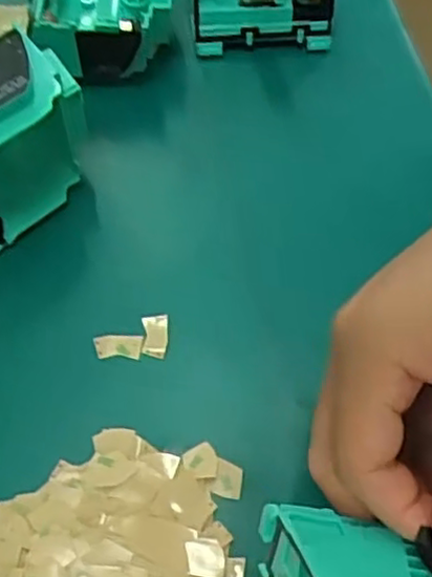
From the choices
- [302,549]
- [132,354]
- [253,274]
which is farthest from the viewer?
[253,274]

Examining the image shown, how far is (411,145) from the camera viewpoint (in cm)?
38.5

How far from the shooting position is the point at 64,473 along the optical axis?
0.298 meters

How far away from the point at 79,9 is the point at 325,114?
0.132 meters

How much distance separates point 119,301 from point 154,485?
0.090 meters

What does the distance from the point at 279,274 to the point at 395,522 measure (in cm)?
16.6

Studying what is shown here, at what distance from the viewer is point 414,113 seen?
1.276ft

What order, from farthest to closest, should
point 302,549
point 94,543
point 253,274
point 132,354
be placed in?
point 253,274 → point 132,354 → point 94,543 → point 302,549

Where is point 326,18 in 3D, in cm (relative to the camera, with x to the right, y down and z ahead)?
(5.6, -13.6, 39.7)

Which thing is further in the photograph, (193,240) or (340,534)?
(193,240)

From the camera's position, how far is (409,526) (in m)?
0.225

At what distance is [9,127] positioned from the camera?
30.0cm

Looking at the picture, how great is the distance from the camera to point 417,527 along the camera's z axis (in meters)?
0.224

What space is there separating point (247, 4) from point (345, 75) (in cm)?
6.1

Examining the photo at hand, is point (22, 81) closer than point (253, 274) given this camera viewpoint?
Yes

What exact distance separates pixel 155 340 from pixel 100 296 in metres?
0.035

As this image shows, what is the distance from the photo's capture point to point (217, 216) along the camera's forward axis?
14.79 inches

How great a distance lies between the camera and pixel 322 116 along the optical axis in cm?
39.8

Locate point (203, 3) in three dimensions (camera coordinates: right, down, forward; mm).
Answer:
(-6, -141, 390)

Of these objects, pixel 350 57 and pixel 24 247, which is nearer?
pixel 24 247

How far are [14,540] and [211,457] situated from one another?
8.5 cm

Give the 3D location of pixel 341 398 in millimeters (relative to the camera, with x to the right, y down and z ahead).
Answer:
(38, 33, 225)

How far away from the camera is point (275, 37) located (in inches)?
15.76
